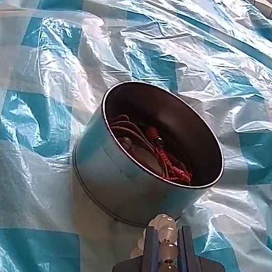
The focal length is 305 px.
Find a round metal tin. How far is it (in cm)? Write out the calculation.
Pixel: (135, 194)
Endpoints: (98, 111), (191, 204)
Size in the image = sqrt((191 - 98)**2 + (204 - 111)**2) = 132 px
Actual size ~ 8.3 cm
Depth = focal length * actual size / size in the image = 305 * 8.3 / 132 = 19.2 cm
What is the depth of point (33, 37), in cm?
25.4
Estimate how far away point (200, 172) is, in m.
0.235
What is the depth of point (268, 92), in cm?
38.1
